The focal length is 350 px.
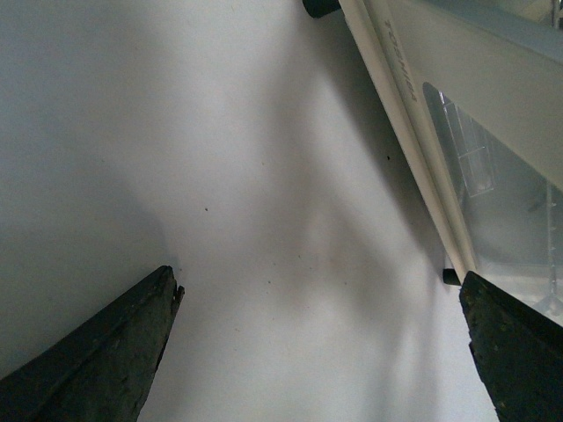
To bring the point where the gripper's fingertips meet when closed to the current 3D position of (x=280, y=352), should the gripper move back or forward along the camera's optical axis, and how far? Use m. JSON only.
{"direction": "forward", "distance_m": 0.037}

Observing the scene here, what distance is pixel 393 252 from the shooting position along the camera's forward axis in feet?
0.853

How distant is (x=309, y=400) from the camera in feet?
0.499

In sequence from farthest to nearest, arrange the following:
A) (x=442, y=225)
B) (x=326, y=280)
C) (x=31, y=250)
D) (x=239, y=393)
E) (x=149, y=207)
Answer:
1. (x=442, y=225)
2. (x=326, y=280)
3. (x=239, y=393)
4. (x=149, y=207)
5. (x=31, y=250)

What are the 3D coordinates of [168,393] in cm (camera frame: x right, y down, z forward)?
(-3.1, 5.2, 9.7)

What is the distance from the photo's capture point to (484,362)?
0.283 feet

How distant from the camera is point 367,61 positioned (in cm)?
17.0

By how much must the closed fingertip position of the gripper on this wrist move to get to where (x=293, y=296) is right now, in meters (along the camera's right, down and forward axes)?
(-0.004, 0.018, 0.047)

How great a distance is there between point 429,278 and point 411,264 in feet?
0.177

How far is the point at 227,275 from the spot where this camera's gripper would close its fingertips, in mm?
33

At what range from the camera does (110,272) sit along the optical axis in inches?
3.46

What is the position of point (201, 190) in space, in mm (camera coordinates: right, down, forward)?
(-25, -7, 112)

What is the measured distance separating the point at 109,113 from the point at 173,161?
0.85 inches

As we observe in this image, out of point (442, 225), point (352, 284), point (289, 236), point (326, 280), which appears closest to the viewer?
point (289, 236)

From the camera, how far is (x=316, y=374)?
0.158m

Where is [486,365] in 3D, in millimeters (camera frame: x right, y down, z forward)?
(52, 39, 86)

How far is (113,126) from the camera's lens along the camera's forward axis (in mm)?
90

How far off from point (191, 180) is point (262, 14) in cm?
8.8

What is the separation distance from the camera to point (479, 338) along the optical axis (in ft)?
0.288

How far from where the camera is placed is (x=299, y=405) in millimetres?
146

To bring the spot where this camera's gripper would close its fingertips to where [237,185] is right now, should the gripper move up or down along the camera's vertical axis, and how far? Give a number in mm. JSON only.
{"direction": "up", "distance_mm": 28}

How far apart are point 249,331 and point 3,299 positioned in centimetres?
7.6

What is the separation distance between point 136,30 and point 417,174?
178mm

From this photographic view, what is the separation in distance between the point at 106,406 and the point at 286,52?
152 mm

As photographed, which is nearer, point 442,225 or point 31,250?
point 31,250

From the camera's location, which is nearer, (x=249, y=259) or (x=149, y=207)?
(x=149, y=207)

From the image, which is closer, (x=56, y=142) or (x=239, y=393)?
(x=56, y=142)
